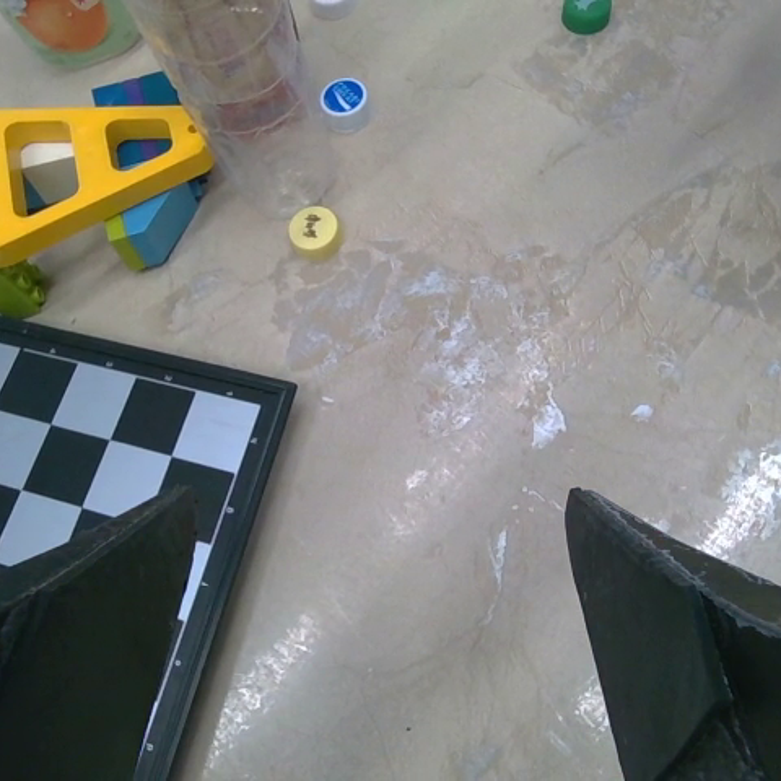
Discarding the one that sits higher in the picture, which of the white cap near (344, 98) or the yellow cap near (314, 231) is kept?
Answer:
the yellow cap
If depth keying removed only the more distant of the bottle near (231, 61) and the white cap near (344, 98), would the white cap near (344, 98) stay in the picture?
Answer:
no
A caption banner slides in from one edge of the photo. From which edge, top or bottom, must it come to cover the yellow cap near (314, 231) before the white cap near (344, 98)?
Answer:
bottom
